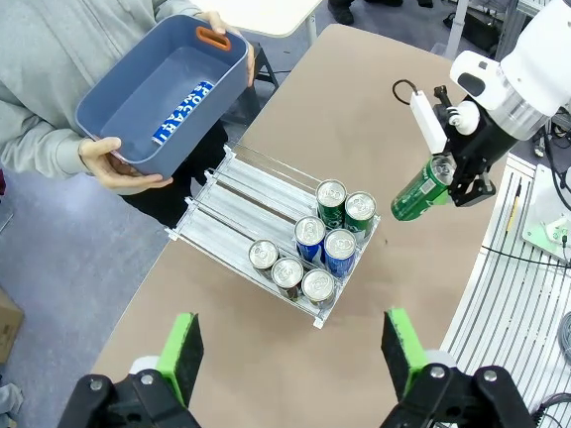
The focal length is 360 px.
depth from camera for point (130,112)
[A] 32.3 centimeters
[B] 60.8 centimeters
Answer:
[B]
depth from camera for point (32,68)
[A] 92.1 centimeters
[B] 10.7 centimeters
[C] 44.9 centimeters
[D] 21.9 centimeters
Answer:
[C]
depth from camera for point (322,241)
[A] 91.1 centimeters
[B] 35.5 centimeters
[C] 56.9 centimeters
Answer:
[C]
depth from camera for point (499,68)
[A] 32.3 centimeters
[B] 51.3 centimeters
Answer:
[A]
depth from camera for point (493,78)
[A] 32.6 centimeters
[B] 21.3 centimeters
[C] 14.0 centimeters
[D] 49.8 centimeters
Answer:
[A]
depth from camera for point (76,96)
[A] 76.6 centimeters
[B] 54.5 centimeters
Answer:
[B]
